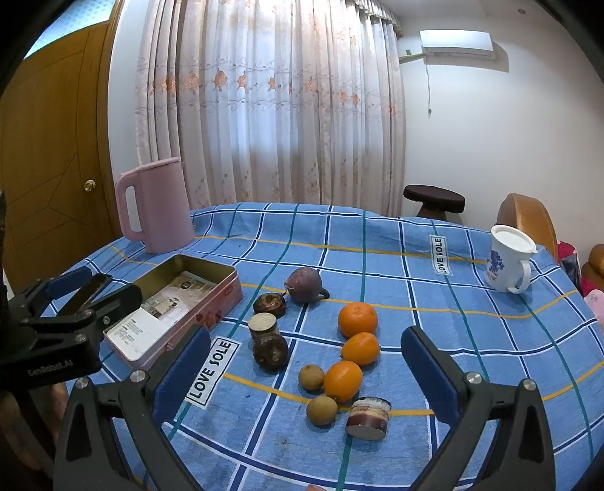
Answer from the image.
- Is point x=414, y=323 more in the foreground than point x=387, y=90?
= yes
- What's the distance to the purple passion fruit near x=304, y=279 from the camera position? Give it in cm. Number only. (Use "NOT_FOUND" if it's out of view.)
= 30.3
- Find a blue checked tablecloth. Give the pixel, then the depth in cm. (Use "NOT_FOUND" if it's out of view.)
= x=396, y=272, 37.9 cm
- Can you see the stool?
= yes
